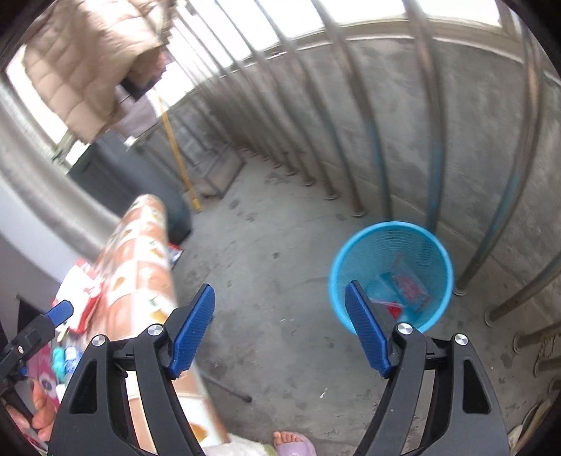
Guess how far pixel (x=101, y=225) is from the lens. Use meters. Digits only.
0.829
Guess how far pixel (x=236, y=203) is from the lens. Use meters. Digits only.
1.199
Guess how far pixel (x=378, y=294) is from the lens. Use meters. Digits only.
0.530
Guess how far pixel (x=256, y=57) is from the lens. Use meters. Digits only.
0.540
